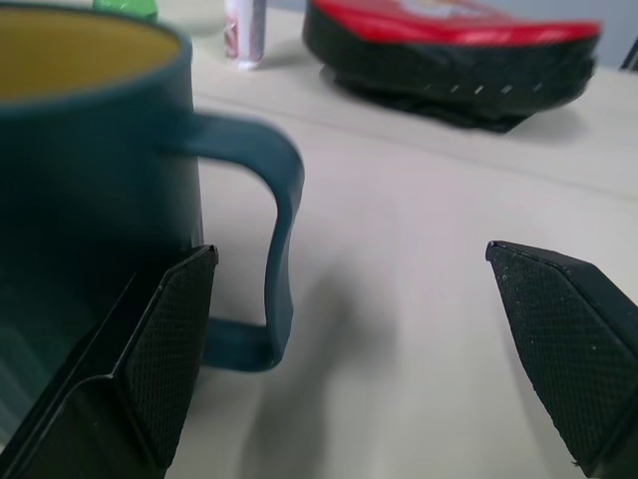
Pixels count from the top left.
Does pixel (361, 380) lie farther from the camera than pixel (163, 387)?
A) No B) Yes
B
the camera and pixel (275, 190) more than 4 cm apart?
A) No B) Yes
B
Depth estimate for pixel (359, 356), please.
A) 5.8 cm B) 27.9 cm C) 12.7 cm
C
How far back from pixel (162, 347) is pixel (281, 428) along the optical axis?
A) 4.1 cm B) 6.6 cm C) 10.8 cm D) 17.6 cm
A
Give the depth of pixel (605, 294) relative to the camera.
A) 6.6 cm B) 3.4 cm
A
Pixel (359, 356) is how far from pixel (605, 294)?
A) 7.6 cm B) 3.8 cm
A
